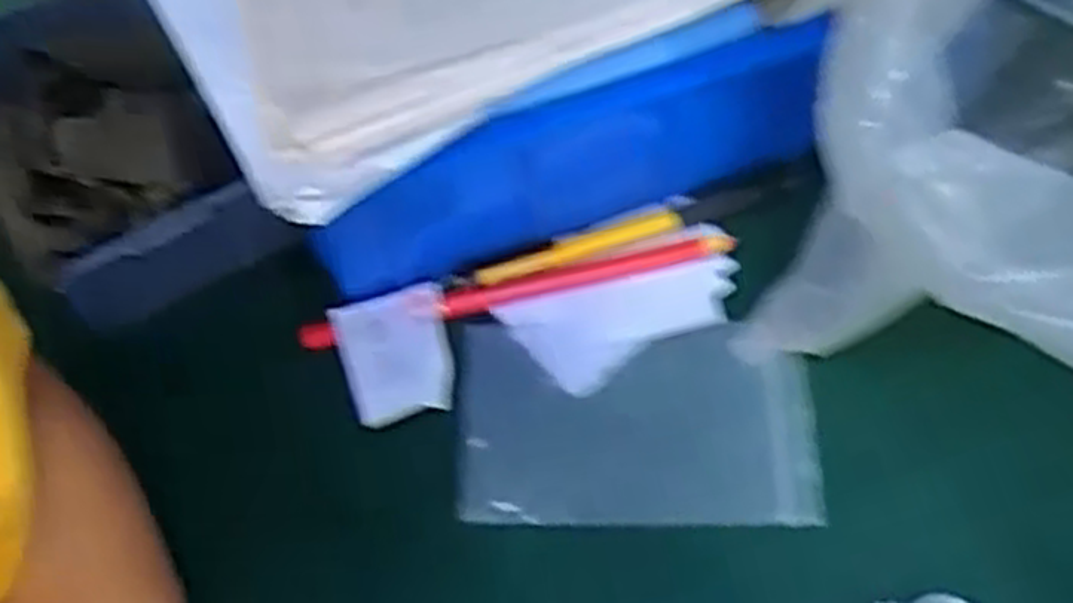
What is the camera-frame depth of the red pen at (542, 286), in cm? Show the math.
Opposite edges: (299, 341), (736, 241)
Physical size across the view ≈ 17.5 cm
Apparent size = √((736 - 299)² + (341 - 241)²) = 448 px
Focal length ≈ 1130 px
Distance = focal length · physical size / apparent size = 1130 · 17.5 / 448 = 44.1 cm
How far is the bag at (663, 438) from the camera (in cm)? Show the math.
Opposite edges: (458, 424), (816, 424)
Physical size across the view ≈ 13.2 cm
Apparent size = 816 - 458 = 358 px
Distance = focal length · physical size / apparent size = 1130 · 13.2 / 358 = 41.7 cm
